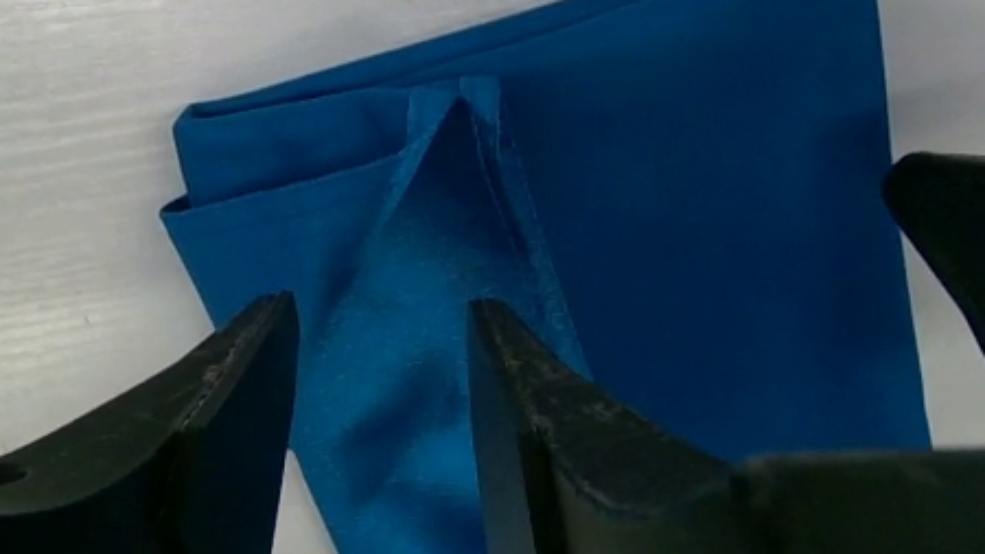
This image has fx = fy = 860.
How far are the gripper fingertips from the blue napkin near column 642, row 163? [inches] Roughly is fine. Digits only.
4
